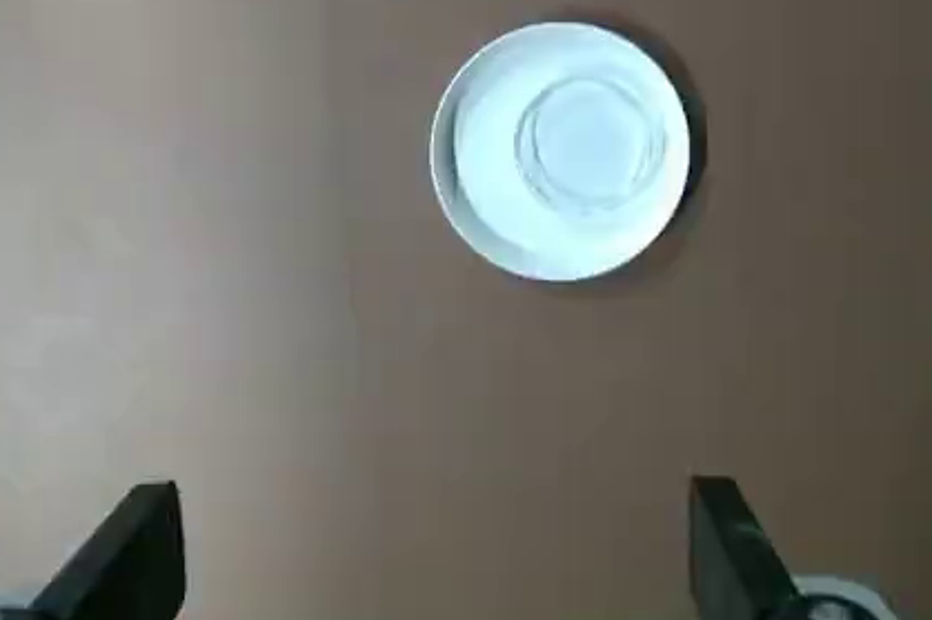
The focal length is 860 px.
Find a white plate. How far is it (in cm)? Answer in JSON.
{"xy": [559, 143], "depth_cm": 62.3}
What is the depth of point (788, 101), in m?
0.618
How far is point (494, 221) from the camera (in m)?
0.630
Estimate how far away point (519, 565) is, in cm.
66.7
